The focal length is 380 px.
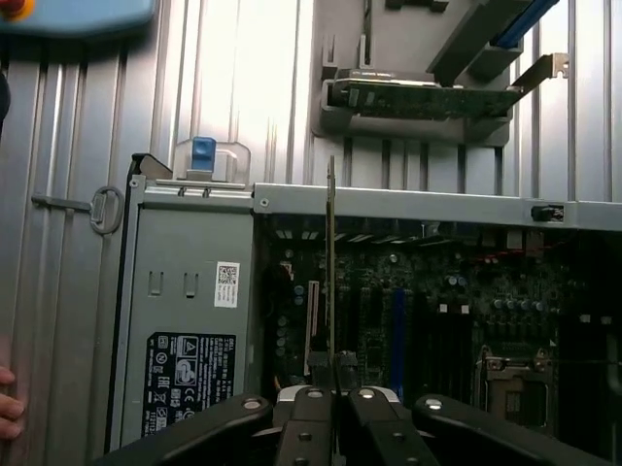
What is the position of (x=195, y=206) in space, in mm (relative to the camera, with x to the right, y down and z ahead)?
(-65, -18, 217)

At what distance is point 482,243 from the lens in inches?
14.03

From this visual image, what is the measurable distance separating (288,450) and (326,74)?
0.368 meters

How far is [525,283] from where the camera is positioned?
1.214 ft

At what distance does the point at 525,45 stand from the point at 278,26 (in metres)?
0.267

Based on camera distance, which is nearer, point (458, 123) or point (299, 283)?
point (299, 283)

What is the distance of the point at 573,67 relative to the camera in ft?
1.345

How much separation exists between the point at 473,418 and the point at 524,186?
37.0cm

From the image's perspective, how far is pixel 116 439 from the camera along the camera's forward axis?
20.7 cm

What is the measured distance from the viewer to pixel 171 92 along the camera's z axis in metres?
0.391

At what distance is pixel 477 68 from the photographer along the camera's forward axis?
38.7 centimetres

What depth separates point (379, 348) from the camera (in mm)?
362

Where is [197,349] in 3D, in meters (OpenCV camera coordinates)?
(-0.063, 0.063, 0.215)

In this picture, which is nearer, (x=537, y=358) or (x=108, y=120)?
(x=537, y=358)

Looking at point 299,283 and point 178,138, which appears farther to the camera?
point 178,138

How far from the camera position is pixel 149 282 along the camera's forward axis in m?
0.216

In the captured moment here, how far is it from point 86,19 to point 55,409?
369 mm

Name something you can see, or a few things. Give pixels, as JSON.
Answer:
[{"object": "ram", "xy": [330, 252]}]
